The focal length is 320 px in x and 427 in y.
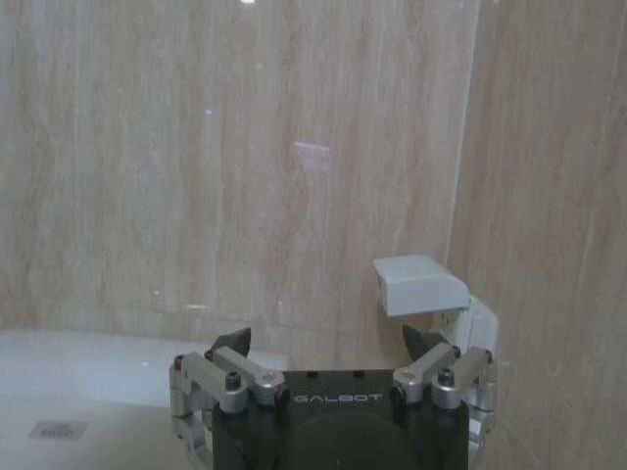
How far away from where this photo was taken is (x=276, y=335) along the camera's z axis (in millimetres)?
533

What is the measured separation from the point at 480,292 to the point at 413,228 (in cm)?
13.1

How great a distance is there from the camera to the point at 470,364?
0.142m

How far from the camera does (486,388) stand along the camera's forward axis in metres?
0.155

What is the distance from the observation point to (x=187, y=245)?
51.2 cm

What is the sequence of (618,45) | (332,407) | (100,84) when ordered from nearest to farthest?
(332,407) → (618,45) → (100,84)

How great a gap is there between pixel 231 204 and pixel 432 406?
43.6 centimetres

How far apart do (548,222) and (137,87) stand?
22.71 inches

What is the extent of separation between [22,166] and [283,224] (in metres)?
0.413

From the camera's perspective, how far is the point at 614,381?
0.851 ft

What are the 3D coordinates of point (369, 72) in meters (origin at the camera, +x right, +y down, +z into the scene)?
(0.088, -0.203, 0.511)

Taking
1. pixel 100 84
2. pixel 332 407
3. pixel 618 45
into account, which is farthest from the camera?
pixel 100 84

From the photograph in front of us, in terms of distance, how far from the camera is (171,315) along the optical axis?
20.45 inches

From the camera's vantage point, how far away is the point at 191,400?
154 mm

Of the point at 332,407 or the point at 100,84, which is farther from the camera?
the point at 100,84

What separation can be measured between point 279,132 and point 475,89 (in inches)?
12.63

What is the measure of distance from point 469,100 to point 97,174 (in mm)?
611

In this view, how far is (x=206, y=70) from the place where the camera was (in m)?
0.492

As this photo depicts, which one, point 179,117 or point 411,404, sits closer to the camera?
point 411,404

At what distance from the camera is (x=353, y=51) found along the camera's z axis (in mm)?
507

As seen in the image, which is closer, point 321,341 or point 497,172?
point 497,172

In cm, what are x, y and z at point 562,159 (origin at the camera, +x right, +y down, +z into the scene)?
(26.2, -6.3, 32.8)

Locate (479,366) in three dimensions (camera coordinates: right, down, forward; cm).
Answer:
(7.7, 4.5, 14.7)
